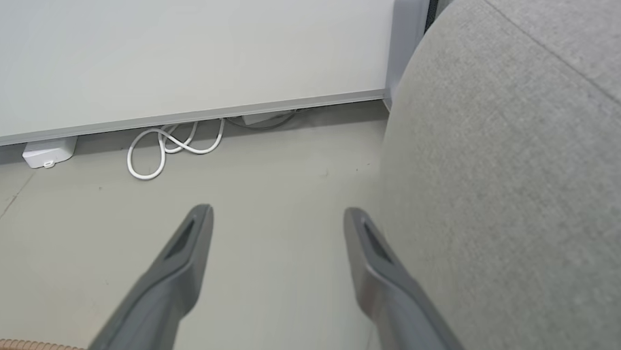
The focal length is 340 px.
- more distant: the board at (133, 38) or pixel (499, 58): The board at (133, 38)
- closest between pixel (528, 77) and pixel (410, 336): Pixel (410, 336)
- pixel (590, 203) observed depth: 5 inches
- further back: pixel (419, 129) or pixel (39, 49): Pixel (39, 49)
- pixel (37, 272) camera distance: 18 inches
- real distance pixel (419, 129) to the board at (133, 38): 19 inches
